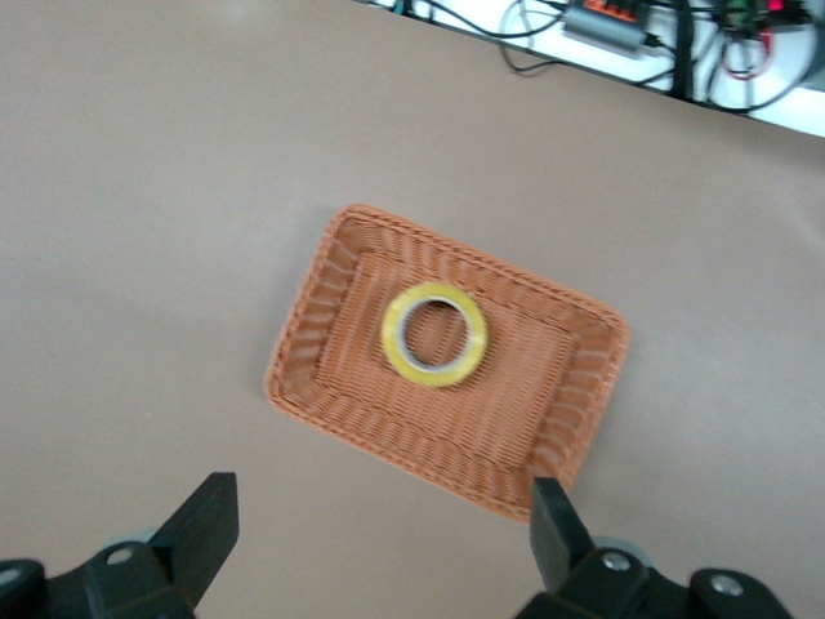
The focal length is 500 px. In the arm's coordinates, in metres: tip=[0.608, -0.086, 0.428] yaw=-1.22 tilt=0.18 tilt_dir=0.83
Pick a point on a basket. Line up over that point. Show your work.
Basket: at (349, 388)
Spot straight below the gripper: (439, 392)
Offset right in the image ≈ -0.106 m
Offset up in the image ≈ 0.006 m
Image right, in the arm's axes = (cos(yaw), sin(yaw)) = (cos(-1.22), sin(-1.22)) = (0.344, -0.939)
Image up, in the arm's axes = (-sin(yaw), cos(yaw)) = (0.939, 0.344)
Move = offset right * image right + offset up * image up = -0.106 * (0.344, -0.939) + 0.006 * (0.939, 0.344) = (-0.031, 0.102) m
Target = tip + move = (0.608, -0.086) + (-0.031, 0.102) = (0.577, 0.016) m
Length of the move = sqrt((-0.031)^2 + 0.102^2) = 0.107 m
Already lined up (within 0.02 m)? 0.107 >= 0.02, so no
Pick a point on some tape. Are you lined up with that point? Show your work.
Tape: at (437, 377)
Spot straight below the gripper: (439, 392)
Offset right in the image ≈ 0.001 m
Offset up in the image ≈ 0.019 m
Image right, in the arm's axes = (cos(yaw), sin(yaw)) = (cos(-1.22), sin(-1.22)) = (0.344, -0.939)
Image up, in the arm's axes = (-sin(yaw), cos(yaw)) = (0.939, 0.344)
Move = offset right * image right + offset up * image up = 0.001 * (0.344, -0.939) + 0.019 * (0.939, 0.344) = (0.018, 0.006) m
Target = tip + move = (0.608, -0.086) + (0.018, 0.006) = (0.626, -0.080) m
Length of the move = sqrt(0.018^2 + 0.006^2) = 0.019 m
Lined up (within 0.02 m)? 0.019 < 0.02, so yes
